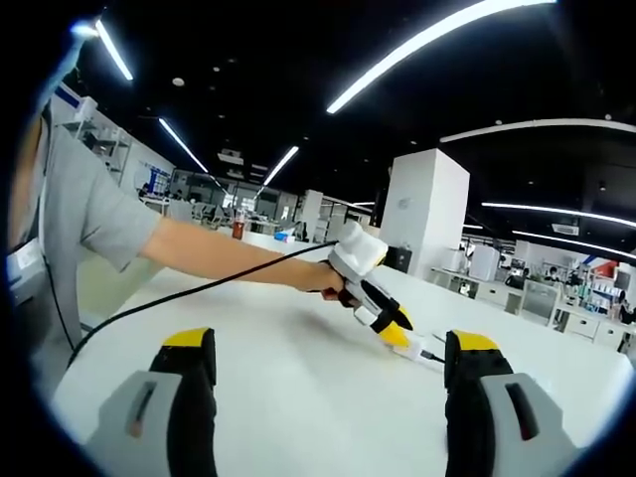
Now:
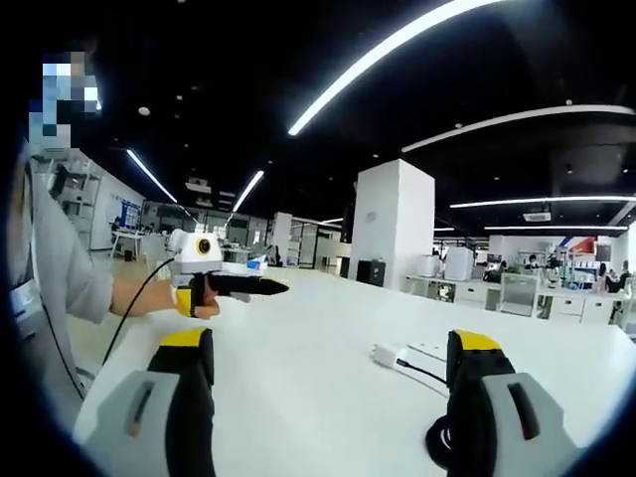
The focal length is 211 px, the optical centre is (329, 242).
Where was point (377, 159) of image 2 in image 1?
[414, 146]
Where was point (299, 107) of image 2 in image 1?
[338, 87]
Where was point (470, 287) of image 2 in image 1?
[492, 289]
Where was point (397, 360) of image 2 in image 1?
[421, 351]
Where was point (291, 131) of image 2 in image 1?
[329, 109]
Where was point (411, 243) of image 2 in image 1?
[440, 236]
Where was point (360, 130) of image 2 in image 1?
[399, 115]
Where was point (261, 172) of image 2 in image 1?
[296, 148]
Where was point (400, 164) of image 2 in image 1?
[437, 154]
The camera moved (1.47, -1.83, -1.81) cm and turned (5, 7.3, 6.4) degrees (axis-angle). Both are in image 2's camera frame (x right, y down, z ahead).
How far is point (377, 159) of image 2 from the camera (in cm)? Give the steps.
Same point in image 1: (414, 146)
Lens distortion: too large to triangulate
Depth: about 342.2 cm
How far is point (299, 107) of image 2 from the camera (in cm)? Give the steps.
Same point in image 1: (338, 87)
Lens distortion: too large to triangulate
Depth: about 239.1 cm
